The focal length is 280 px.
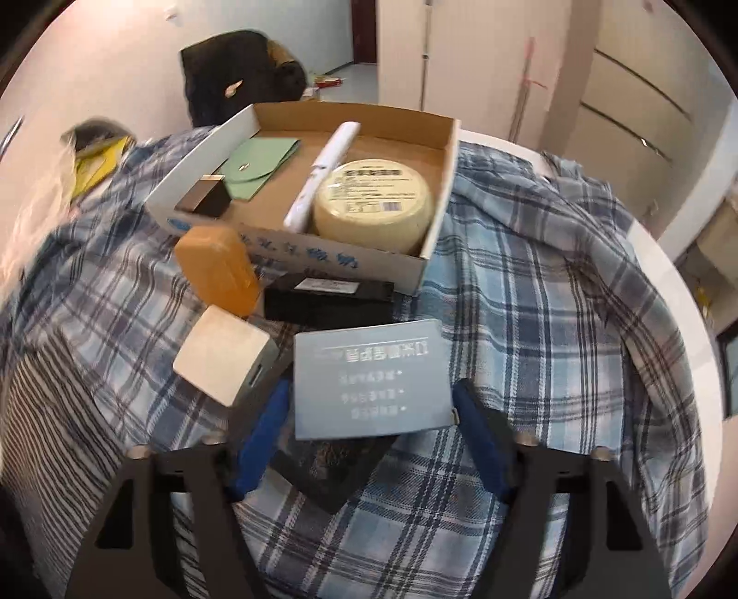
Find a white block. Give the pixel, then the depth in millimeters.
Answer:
(222, 355), 134 millimeters

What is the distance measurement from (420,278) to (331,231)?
0.06m

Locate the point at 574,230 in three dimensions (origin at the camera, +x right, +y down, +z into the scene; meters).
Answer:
(0.148, -0.055, 0.158)

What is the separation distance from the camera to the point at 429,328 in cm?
11.8

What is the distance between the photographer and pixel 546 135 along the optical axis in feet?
3.34

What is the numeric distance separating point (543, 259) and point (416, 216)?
0.397 ft

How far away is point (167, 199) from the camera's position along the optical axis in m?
0.20

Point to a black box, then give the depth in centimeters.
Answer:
(328, 300), 13.8 centimeters

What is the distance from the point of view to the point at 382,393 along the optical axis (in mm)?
106

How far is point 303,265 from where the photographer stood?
17.8 cm

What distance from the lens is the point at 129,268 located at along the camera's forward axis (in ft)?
0.64

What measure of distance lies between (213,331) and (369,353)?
3.55 inches

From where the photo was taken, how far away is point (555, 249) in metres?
0.19

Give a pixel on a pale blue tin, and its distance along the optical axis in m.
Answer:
(371,380), 0.109 m

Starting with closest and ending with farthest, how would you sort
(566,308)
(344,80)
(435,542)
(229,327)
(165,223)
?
(435,542), (229,327), (566,308), (165,223), (344,80)

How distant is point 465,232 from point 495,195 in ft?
0.18

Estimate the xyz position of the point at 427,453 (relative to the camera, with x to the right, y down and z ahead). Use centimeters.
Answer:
(3.0, 7.3, 12.7)

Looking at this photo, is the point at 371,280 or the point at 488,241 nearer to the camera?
the point at 371,280

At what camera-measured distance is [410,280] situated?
157 millimetres

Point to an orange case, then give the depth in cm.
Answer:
(217, 270), 13.5 cm

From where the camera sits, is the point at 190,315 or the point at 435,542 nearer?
the point at 435,542
